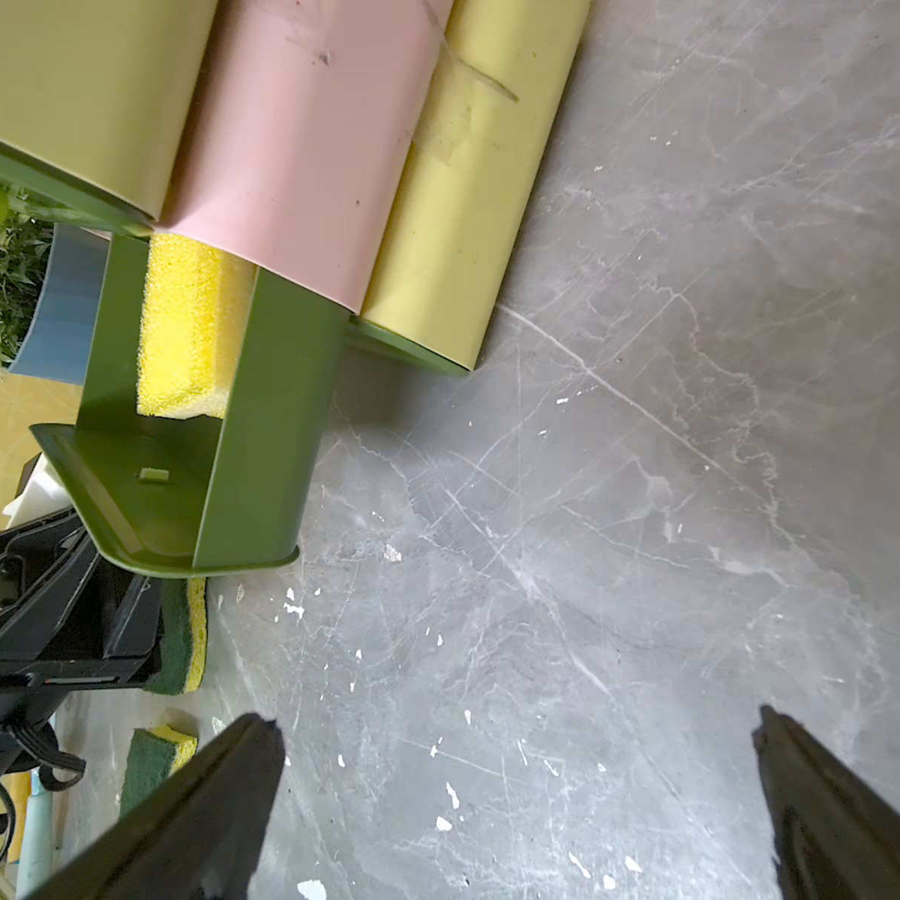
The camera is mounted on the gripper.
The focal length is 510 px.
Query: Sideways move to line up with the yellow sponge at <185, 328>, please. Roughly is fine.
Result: Left 6 inches
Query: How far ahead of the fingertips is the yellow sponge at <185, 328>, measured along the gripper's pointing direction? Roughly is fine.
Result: 6 inches
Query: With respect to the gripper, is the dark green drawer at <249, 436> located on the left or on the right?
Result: Left
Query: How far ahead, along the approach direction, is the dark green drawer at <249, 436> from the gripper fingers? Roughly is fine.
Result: 4 inches
